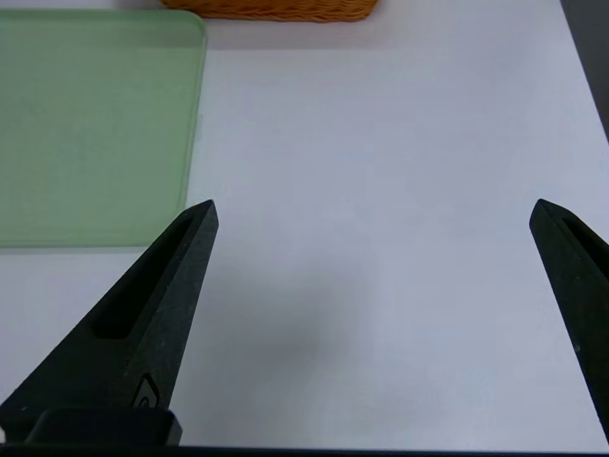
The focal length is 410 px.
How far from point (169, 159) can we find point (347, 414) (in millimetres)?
265

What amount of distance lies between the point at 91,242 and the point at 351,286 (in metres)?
0.22

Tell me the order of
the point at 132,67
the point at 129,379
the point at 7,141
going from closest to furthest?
the point at 129,379
the point at 7,141
the point at 132,67

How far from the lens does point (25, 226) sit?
1.188ft

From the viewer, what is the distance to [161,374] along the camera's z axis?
83mm

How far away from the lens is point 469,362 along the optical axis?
11.94 inches

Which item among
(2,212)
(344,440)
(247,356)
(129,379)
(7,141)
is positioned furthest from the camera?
(7,141)

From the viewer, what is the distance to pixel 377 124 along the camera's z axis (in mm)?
394

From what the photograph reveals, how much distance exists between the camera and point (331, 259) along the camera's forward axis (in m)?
0.34

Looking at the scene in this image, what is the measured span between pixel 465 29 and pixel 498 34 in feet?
0.12

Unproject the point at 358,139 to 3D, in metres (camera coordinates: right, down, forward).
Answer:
(0.052, -0.084, 0.387)

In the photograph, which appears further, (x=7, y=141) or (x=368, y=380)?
(x=7, y=141)

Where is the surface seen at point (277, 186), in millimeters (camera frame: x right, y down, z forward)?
(-23, -37, 370)

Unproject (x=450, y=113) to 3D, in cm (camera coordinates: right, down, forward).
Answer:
(14.4, -11.4, 39.7)

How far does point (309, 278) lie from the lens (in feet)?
1.10

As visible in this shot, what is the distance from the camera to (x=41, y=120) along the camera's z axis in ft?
1.33

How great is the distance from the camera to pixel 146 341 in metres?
0.08

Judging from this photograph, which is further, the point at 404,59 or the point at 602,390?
the point at 404,59

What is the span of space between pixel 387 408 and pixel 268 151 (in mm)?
241

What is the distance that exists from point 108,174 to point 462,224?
0.32m

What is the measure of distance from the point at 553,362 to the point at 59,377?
0.34m

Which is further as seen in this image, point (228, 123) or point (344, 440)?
point (228, 123)

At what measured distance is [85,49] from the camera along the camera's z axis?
1.443 feet
